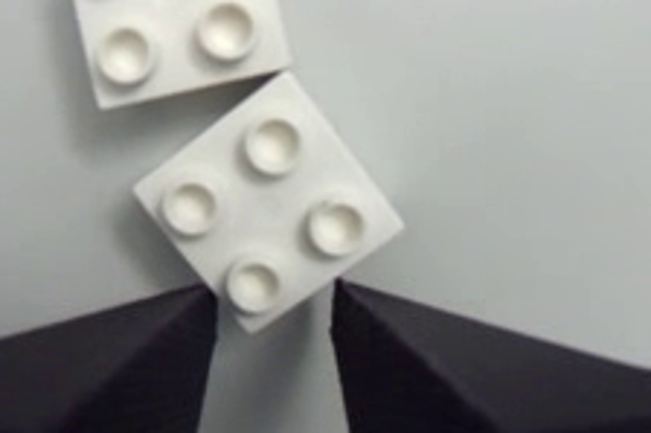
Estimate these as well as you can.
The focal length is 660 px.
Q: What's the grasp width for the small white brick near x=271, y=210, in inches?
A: approx. 1.2 inches
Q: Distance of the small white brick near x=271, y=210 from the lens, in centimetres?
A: approx. 10.5 centimetres
